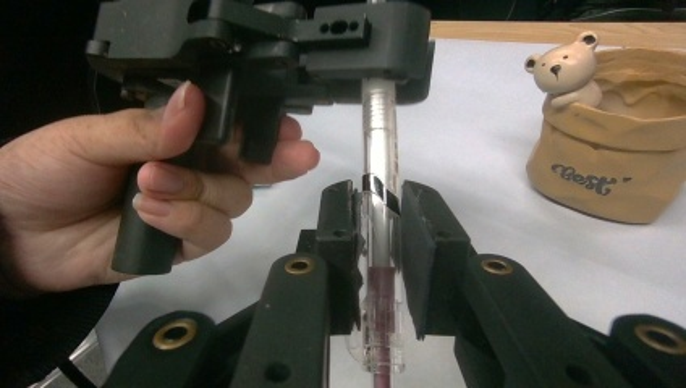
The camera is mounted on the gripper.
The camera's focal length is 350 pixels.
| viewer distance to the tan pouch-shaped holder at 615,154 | 17.9 cm |
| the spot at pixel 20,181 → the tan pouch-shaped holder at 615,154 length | 26.8 cm |
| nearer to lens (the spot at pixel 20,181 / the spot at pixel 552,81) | the spot at pixel 20,181 |
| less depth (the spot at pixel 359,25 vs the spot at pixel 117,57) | the spot at pixel 359,25 |
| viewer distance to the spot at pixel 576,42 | 17.6 cm |
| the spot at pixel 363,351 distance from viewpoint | 7.8 cm |
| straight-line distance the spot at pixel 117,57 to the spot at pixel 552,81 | 19.7 cm |
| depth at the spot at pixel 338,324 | 8.0 cm |
